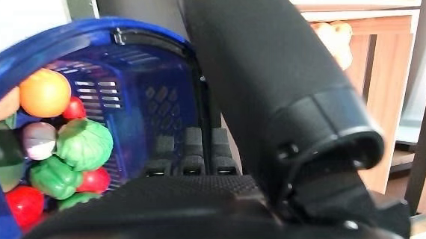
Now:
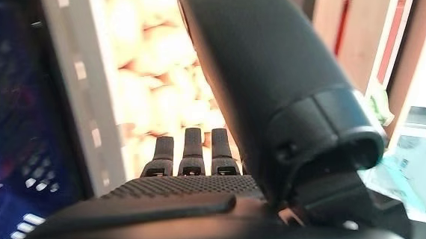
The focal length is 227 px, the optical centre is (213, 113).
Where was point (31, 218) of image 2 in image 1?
hidden
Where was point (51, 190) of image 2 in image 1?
hidden
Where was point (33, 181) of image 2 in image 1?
hidden
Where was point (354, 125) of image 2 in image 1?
on the gripper
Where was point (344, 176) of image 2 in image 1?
on the gripper
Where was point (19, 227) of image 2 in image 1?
out of view
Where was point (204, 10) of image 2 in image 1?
on the gripper
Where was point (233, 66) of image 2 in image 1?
on the gripper
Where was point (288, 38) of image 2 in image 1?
on the gripper
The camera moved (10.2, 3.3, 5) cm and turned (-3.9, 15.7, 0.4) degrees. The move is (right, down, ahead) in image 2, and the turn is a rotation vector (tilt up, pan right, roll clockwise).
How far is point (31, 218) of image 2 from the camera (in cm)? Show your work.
Same point in image 1: hidden, so can't triangulate
Estimated depth ≈ 39.0 cm
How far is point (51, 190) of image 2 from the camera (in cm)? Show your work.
Same point in image 1: hidden, so can't triangulate
Estimated depth ≈ 39.5 cm
